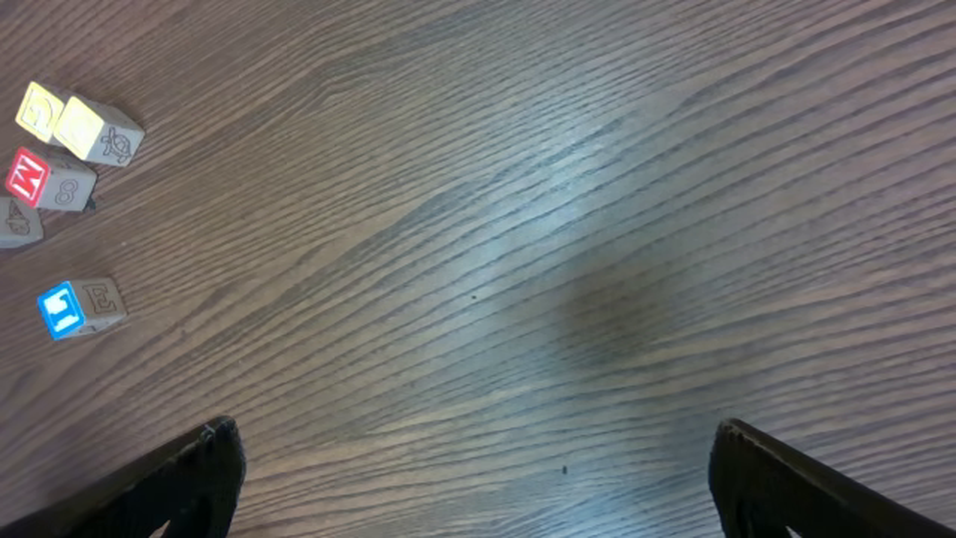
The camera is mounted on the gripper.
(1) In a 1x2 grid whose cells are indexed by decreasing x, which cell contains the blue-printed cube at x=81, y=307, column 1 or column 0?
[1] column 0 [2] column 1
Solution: [2]
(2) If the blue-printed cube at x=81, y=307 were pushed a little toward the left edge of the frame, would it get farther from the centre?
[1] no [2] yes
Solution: [2]
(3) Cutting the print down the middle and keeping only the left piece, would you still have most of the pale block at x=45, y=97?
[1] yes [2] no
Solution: [1]
